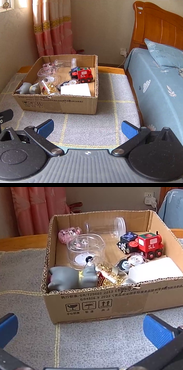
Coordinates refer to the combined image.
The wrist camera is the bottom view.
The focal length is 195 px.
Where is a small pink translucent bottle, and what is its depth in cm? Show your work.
Pixel: (70, 234)
Edges: (59, 240), (78, 227)
Span in pixels = √((78 - 59)² + (240 - 227)²) = 23 px
Physical span ≈ 5.6 cm
Depth = focal length · physical span / span in pixels = 195 · 5.6 / 23 = 47.5 cm
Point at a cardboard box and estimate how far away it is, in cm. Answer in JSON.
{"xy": [117, 303], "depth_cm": 28.4}
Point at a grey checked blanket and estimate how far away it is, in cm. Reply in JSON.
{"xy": [20, 277], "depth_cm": 38.4}
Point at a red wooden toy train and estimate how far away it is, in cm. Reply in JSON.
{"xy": [150, 246], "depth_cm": 37.1}
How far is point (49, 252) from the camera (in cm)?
33.8
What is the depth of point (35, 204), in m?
0.67
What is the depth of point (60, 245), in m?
0.45
